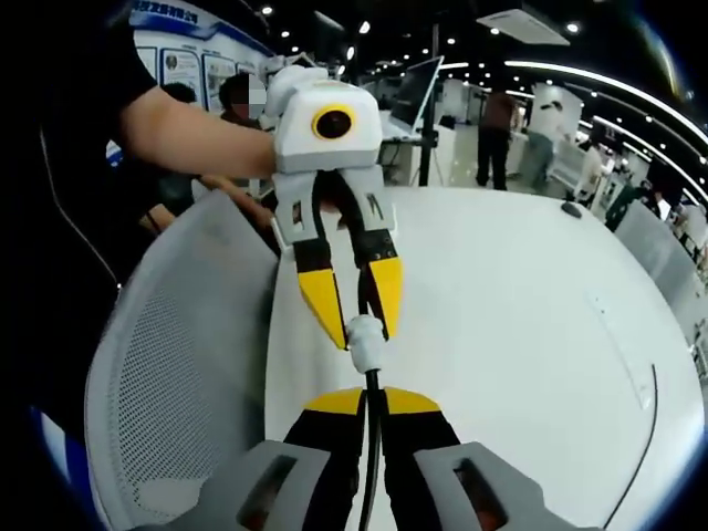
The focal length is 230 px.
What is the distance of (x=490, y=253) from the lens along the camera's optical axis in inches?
15.97

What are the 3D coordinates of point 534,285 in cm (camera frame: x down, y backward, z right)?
(1.9, -34.0, 30.9)

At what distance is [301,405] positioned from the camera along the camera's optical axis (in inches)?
8.57

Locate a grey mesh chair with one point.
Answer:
[166, 377]

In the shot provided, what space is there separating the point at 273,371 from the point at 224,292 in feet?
0.38

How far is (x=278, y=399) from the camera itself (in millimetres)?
220

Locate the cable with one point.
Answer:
(373, 425)

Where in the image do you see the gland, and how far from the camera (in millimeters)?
(365, 335), 123 millimeters

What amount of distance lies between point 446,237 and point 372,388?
1.285ft

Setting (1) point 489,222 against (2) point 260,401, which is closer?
(2) point 260,401

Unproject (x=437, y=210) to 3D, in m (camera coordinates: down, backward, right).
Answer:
(-0.153, -0.520, 0.176)

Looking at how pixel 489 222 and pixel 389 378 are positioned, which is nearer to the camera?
pixel 389 378

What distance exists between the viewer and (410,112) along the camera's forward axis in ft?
1.72

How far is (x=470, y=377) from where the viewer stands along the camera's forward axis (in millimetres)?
236

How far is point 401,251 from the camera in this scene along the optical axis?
0.41 m

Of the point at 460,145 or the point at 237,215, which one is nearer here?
the point at 237,215

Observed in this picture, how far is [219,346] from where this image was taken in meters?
0.22

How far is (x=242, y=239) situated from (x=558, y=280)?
22.83 inches

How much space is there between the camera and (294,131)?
12.3 centimetres

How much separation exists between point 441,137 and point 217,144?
2.02m
